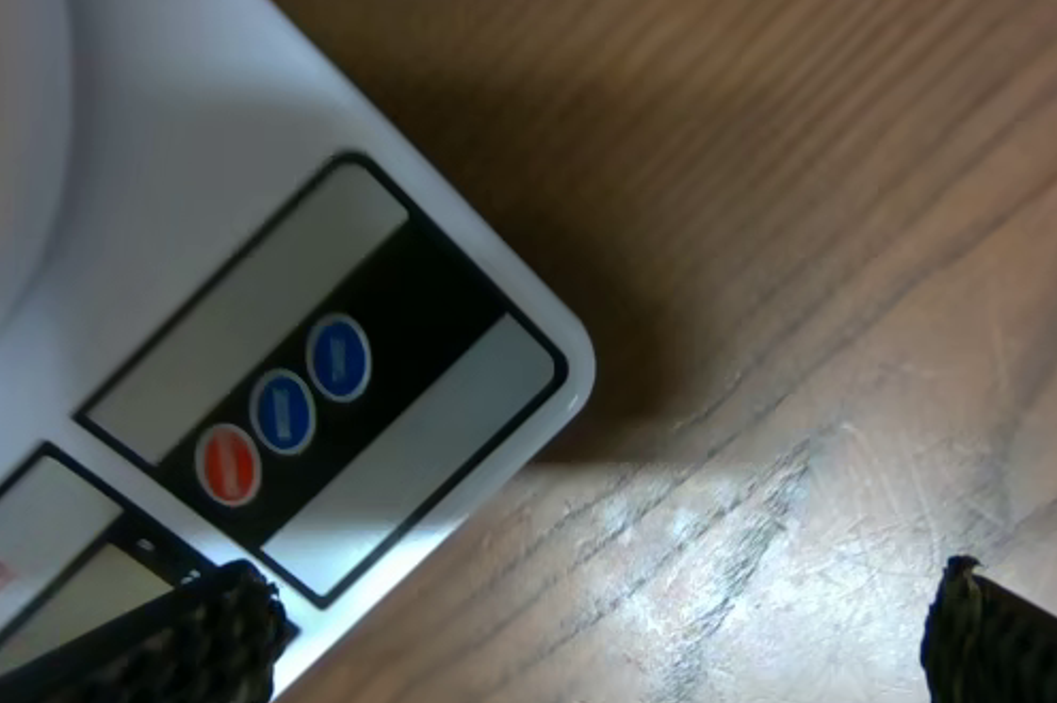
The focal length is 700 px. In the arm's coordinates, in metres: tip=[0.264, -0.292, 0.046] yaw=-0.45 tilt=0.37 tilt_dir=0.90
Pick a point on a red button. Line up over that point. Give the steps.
Red button: pixel (229, 454)
Going straight down, the gripper lands at: (584, 501)
Offset right in the picture ≈ -0.065 m
Offset up in the picture ≈ 0.015 m
Picture right, in the arm's axes = (cos(yaw), sin(yaw)) = (cos(-0.45), sin(-0.45)) = (0.900, -0.435)
Picture up, in the arm's axes = (-sin(yaw), cos(yaw)) = (0.435, 0.900)
Move = offset right × picture right + offset up × picture up = -0.065 × (0.900, -0.435) + 0.015 × (0.435, 0.900) = (-0.052, 0.042) m
Goal = tip + move = (0.264, -0.292) + (-0.052, 0.042) = (0.212, -0.250) m
Distance to move = √((-0.052)² + 0.042²) = 0.067 m
Lined up to begin with (within 0.02 m)? 0.067 ≥ 0.02, so no
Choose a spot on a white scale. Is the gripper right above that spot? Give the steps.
White scale: pixel (256, 358)
Going straight down, the gripper lands at: (584, 501)
Offset right in the picture ≈ -0.059 m
Offset up in the picture ≈ 0.033 m
Picture right, in the arm's axes = (cos(yaw), sin(yaw)) = (cos(-0.45), sin(-0.45)) = (0.900, -0.435)
Picture up, in the arm's axes = (-sin(yaw), cos(yaw)) = (0.435, 0.900)
Move = offset right × picture right + offset up × picture up = -0.059 × (0.900, -0.435) + 0.033 × (0.435, 0.900) = (-0.039, 0.055) m
Goal = tip + move = (0.264, -0.292) + (-0.039, 0.055) = (0.225, -0.237) m
Distance to move = √((-0.039)² + 0.055²) = 0.067 m
Lined up (within 0.02 m)? 0.067 ≥ 0.02, so no
